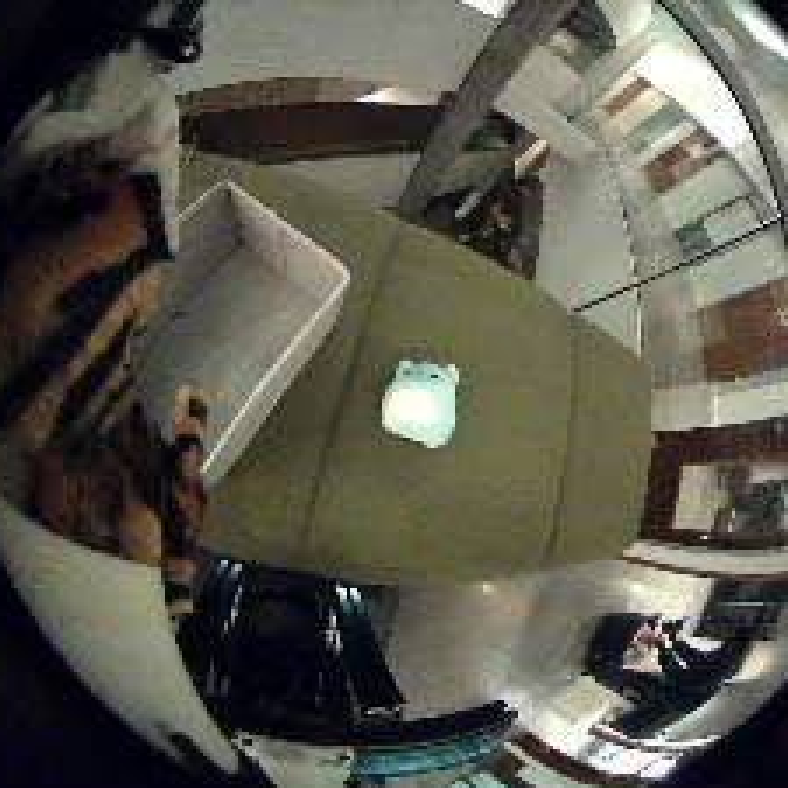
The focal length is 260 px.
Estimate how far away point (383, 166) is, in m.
3.69
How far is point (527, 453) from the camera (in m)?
0.56
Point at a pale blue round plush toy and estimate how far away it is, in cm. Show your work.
Location: (422, 397)
Edge pixels: (383, 400), (452, 406)
Span in the image = √((452 - 383)² + (406 - 400)²) = 69 px
True span ≈ 10.4 cm
Depth = focal length × true span / span in the image = 260 × 10.4 / 69 = 39.2 cm
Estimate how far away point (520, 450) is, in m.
0.55
